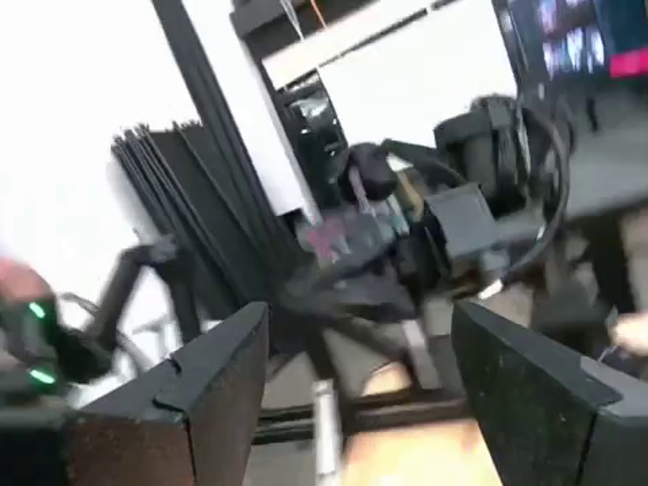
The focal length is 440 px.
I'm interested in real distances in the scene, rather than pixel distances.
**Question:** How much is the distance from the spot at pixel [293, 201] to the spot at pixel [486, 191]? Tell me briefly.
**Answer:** It's about 3.43 m.

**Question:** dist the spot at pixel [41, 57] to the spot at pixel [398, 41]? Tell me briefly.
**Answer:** ~2.38 m

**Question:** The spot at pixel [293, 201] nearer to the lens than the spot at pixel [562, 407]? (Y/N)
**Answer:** N

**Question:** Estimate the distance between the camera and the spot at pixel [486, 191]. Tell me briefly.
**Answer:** I'd say 0.34 m.

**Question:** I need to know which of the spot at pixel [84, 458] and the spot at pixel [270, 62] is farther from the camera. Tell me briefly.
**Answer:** The spot at pixel [270, 62] is further.

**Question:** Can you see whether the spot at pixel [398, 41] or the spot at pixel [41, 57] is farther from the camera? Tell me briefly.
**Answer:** The spot at pixel [398, 41], it's more distant.

